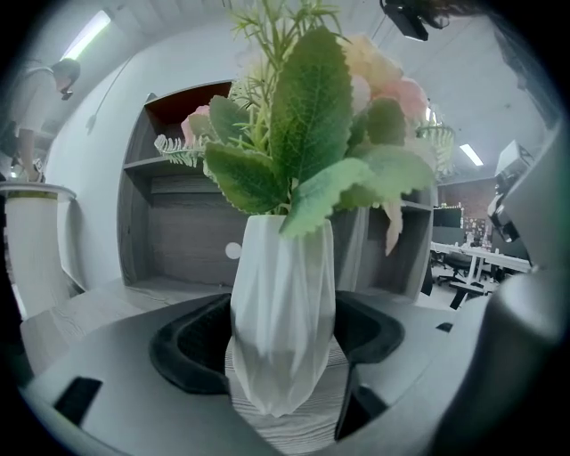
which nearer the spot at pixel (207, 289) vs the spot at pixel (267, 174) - the spot at pixel (267, 174)
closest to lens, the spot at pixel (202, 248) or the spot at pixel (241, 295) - the spot at pixel (241, 295)
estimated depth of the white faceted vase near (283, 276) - 2 inches
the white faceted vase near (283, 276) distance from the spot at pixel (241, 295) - 1 inch
